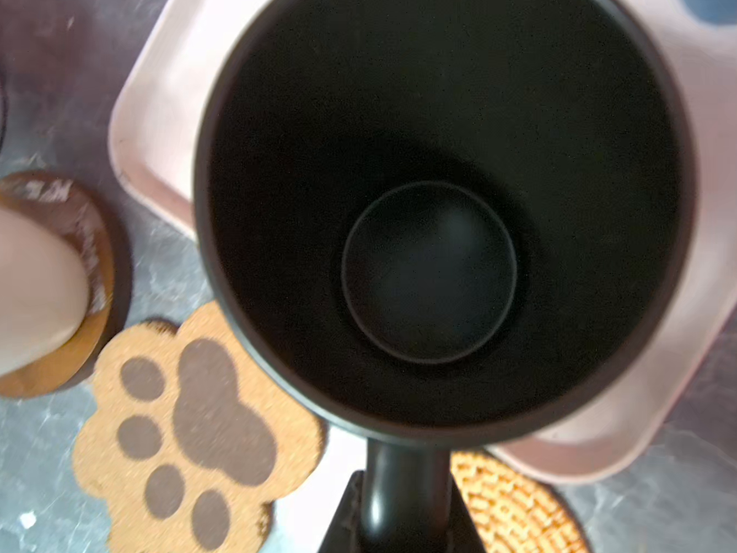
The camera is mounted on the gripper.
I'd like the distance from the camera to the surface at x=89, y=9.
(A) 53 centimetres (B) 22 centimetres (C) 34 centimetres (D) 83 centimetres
(B) 22 centimetres

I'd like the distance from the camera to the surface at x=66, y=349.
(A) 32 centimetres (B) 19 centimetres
(B) 19 centimetres

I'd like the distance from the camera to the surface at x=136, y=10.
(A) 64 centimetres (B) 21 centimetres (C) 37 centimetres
(B) 21 centimetres

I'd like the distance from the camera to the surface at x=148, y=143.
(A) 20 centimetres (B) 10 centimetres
(A) 20 centimetres

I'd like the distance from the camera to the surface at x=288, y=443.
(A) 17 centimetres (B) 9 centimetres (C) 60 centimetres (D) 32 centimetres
(A) 17 centimetres

